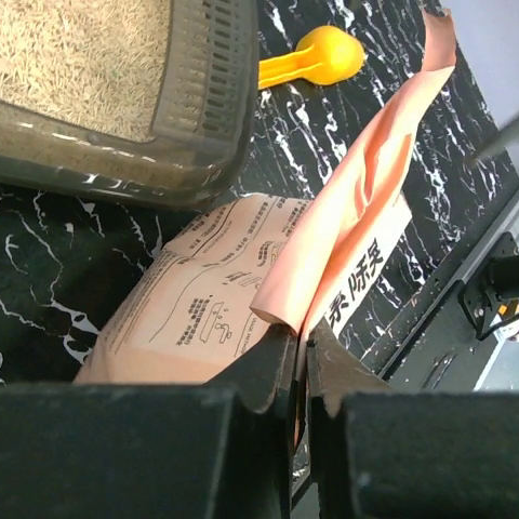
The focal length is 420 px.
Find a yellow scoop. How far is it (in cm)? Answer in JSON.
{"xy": [328, 56], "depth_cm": 45.7}
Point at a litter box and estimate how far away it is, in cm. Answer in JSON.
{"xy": [114, 100], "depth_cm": 32.1}
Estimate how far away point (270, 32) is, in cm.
45.7
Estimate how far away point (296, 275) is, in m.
0.11
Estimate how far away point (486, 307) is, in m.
0.61
